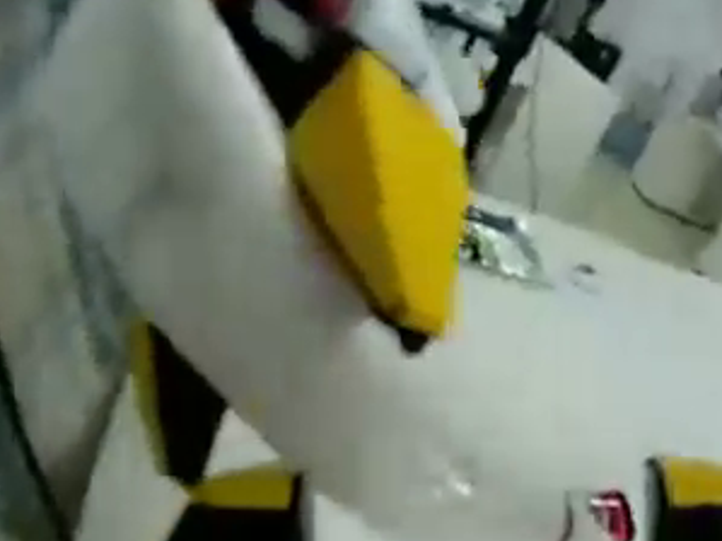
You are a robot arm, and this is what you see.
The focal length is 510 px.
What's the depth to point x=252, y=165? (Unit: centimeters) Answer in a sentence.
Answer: The camera is 7.4 cm from point x=252, y=165.
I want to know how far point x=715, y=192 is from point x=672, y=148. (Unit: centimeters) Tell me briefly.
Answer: Roughly 52.6 cm.
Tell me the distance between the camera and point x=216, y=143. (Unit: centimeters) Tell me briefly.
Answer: Looks like 7.3 cm.
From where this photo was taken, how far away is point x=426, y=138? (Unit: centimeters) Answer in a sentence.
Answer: I'd estimate 7.8 cm.
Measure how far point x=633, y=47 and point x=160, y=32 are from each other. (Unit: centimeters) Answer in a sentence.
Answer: I'd say 466.8 cm.
